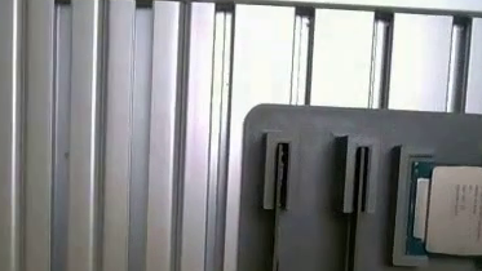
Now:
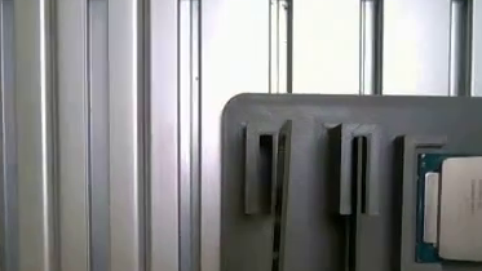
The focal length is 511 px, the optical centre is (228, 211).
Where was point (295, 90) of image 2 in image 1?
[311, 101]
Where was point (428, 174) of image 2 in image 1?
[419, 180]
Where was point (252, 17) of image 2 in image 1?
[279, 33]
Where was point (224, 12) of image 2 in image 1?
[254, 28]
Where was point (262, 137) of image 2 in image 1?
[280, 144]
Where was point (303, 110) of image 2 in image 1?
[315, 120]
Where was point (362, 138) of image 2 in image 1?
[364, 148]
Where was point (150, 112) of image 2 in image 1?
[184, 115]
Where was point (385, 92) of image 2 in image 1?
[389, 105]
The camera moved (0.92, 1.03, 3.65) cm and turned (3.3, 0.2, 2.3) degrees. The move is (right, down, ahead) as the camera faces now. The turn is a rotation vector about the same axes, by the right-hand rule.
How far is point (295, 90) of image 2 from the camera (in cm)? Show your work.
Same point in image 1: (311, 101)
Lens distortion: small
Corrected for the turn = (311, 101) rotated by (-3.3, -0.2, -2.3) degrees = (304, 128)
Shift in y = 128 − 90 = 38 px
Pixels from centre = 128 − 211 = -83 px
Depth = (focal length × move down − pixels from centre × move ahead) / shift = (511 × 1.03 − (-83) × 3.65) / 38 = (526.33 − (-302.95)) / 38 = 829.28 / 38 = 21.8 cm
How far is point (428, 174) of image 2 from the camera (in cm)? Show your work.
Same point in image 1: (419, 180)
Lens distortion: small
Corrected for the turn = (419, 180) rotated by (-3.3, -0.2, -2.3) degrees = (416, 202)
Shift in y = 202 − 174 = 28 px
Pixels from centre = 202 − 211 = -9 px
Depth = (focal length × move down − pixels from centre × move ahead) / shift = (511 × 1.03 − (-9) × 3.65) / 28 = (526.33 − (-32.85)) / 28 = 559.18 / 28 = 20.0 cm
